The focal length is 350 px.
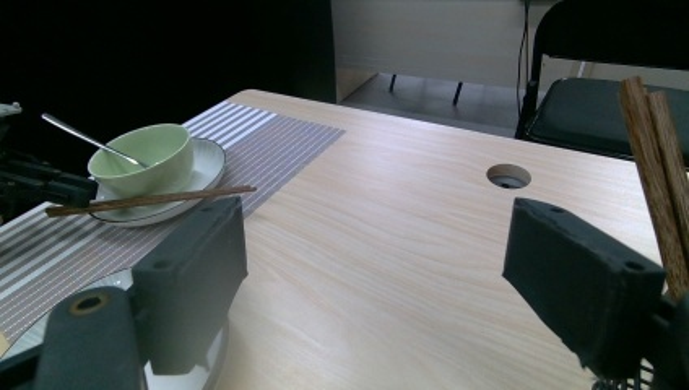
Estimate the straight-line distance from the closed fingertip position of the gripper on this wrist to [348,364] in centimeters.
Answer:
20.6

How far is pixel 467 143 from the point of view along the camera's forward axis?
1.595ft

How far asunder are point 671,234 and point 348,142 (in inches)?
16.31

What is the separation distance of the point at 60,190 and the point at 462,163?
1.550 ft

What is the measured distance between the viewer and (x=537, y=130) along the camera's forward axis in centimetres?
90.8

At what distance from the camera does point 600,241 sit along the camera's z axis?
7.2cm

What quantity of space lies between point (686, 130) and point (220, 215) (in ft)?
3.638

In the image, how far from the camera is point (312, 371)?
274mm

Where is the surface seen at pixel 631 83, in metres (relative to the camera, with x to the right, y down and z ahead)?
(0.124, -0.047, 0.151)

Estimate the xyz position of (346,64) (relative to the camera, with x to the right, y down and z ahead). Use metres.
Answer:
(0.018, -0.696, 1.898)

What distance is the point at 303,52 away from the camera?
1554mm

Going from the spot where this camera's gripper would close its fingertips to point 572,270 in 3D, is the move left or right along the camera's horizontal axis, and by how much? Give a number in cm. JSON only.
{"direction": "right", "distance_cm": 3.9}

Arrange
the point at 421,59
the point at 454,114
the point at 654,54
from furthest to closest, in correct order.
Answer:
the point at 454,114
the point at 421,59
the point at 654,54

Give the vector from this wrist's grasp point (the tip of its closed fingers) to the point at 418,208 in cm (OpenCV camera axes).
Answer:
(7.6, 1.1, 28.7)

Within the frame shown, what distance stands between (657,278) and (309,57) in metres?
1.623

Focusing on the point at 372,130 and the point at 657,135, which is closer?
the point at 657,135

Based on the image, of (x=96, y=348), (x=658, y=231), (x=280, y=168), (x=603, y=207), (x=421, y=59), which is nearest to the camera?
(x=96, y=348)

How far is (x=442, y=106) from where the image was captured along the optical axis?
194.3 centimetres

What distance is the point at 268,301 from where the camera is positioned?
329 mm

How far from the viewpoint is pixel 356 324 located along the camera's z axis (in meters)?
0.301

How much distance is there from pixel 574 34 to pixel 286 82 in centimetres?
126.7

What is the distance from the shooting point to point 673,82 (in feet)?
3.719

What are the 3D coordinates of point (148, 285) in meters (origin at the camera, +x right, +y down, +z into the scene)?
(-0.036, 0.017, 0.065)

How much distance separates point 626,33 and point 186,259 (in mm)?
909

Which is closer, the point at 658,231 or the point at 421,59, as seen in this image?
the point at 658,231

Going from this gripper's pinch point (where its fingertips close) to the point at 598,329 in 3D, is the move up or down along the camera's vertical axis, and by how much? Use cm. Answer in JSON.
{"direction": "down", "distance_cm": 2.0}
